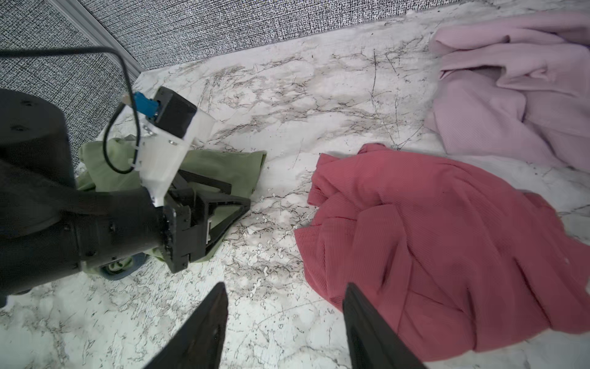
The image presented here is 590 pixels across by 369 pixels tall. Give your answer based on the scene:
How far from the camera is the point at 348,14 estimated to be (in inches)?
16.82

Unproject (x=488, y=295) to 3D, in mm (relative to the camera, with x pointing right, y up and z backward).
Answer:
(154, -85, -157)

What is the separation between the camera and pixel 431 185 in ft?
0.66

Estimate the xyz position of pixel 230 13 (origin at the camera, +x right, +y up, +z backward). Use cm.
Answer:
(-13.2, 36.4, -49.0)

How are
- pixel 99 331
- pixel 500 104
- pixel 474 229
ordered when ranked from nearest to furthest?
pixel 474 229 → pixel 500 104 → pixel 99 331

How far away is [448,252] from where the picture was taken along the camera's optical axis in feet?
0.56

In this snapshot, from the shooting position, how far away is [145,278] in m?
0.32

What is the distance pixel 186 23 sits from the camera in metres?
0.54

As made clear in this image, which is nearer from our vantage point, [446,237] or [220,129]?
[446,237]

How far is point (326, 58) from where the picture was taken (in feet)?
1.29

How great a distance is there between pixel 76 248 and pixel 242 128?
0.922 feet

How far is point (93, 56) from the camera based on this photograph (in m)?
0.62

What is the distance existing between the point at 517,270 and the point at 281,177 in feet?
0.82

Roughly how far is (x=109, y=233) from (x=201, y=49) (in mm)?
584

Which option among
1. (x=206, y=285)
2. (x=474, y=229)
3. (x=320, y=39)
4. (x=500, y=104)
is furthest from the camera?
(x=320, y=39)

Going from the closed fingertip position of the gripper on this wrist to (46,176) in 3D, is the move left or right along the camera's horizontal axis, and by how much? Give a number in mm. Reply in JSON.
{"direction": "left", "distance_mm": 136}

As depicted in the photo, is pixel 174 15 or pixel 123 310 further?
pixel 174 15

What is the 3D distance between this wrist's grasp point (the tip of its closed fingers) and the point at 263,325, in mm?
176

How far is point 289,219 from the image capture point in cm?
27.7

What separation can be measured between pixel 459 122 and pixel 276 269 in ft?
0.86

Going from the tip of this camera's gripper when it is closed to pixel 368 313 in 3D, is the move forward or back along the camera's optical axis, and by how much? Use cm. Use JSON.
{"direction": "back", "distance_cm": 2.0}

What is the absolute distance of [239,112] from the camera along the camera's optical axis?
41.2 centimetres

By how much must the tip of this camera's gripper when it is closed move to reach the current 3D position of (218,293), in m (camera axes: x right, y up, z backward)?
(-0.027, 0.006, 0.009)

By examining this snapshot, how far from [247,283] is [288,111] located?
26.2 cm

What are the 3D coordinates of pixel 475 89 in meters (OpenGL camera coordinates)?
(0.198, 0.086, -0.216)

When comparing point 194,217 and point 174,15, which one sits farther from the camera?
point 174,15

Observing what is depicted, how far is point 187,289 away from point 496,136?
397 millimetres
